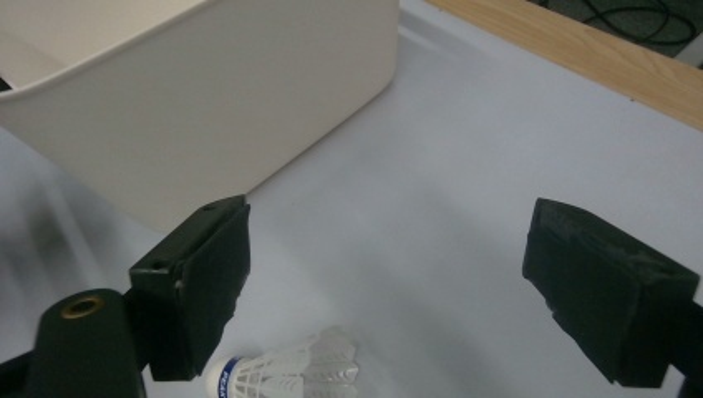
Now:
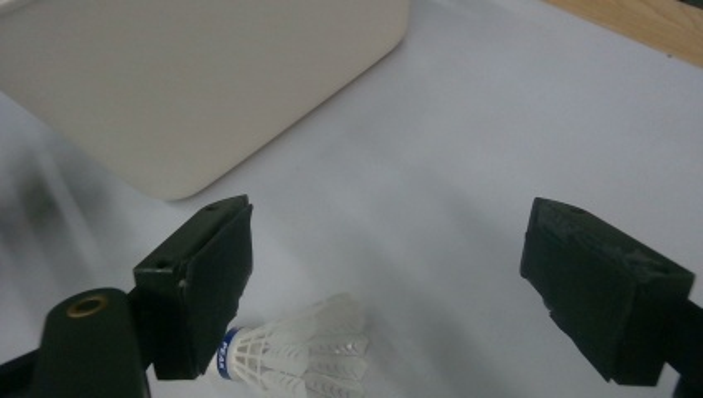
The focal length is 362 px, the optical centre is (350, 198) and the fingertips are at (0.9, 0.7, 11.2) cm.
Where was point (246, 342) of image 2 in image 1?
[246, 371]
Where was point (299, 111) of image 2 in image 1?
[298, 148]
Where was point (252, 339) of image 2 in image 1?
[251, 368]
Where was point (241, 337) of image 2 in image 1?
[241, 367]
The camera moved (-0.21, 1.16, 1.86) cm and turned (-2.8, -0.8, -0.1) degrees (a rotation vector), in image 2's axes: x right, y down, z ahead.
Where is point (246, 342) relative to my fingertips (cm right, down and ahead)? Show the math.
Same point in image 1: (246, 371)
Lens distortion: small
Without the rotation = (246, 371) rotated by (2.8, 0.8, 0.1) degrees = (253, 349)
Disparity in x = 253 − 246 = 7 px, too small to triangulate
Depth by eye ≈ 17.2 cm
Right of the camera = (x − centre x) × depth ÷ focal length = (246 − 350) × 17.2 ÷ 362 = -4.9 cm
Down from the camera = (y − centre y) × depth ÷ focal length = (342 − 198) × 17.2 ÷ 362 = 6.8 cm
Offset = (right, down, depth) − fingertips = (-4.9, 6.8, 17.2) − (0.9, 0.7, 11.2) = (-5.8, 6.1, 6.0) cm
Between the fingers? no
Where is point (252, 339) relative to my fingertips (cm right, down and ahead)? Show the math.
Same point in image 1: (251, 368)
Lens distortion: small
Without the rotation = (251, 368) rotated by (2.8, 0.8, 0.1) degrees = (258, 346)
Disparity in y = 346 − 339 = 7 px, too small to triangulate
Depth by eye ≈ 17.2 cm
Right of the camera = (x − centre x) × depth ÷ focal length = (252 − 350) × 17.2 ÷ 362 = -4.7 cm
Down from the camera = (y − centre y) × depth ÷ focal length = (339 − 198) × 17.2 ÷ 362 = 6.7 cm
Offset = (right, down, depth) − fingertips = (-4.7, 6.7, 17.2) − (0.9, 0.7, 11.2) = (-5.6, 6.0, 6.0) cm
Between the fingers? no
